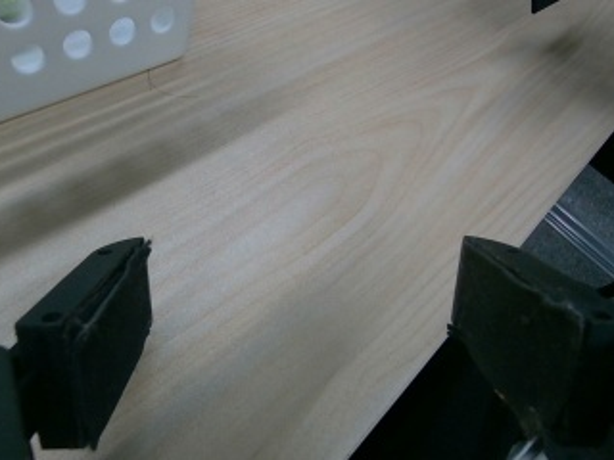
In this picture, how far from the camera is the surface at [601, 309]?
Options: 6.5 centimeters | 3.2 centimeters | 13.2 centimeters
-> 6.5 centimeters
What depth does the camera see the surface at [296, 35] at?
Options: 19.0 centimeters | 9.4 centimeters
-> 19.0 centimeters
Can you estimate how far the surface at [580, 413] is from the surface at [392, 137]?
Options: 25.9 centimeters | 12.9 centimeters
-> 12.9 centimeters
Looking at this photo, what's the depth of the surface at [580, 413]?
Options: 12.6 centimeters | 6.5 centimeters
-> 6.5 centimeters
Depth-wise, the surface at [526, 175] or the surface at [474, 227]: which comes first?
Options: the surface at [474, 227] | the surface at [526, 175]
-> the surface at [474, 227]
